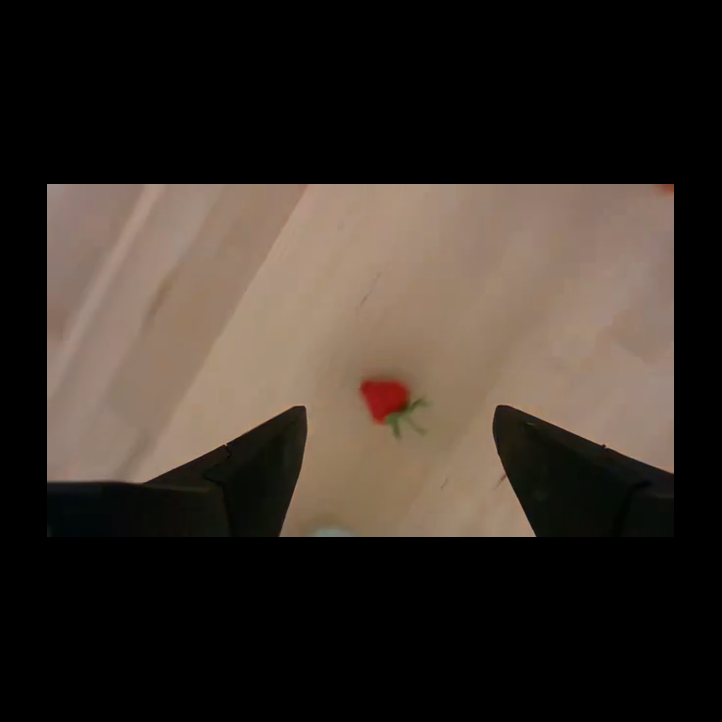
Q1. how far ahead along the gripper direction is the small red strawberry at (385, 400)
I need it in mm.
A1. 110

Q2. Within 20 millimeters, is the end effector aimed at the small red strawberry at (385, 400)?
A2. No

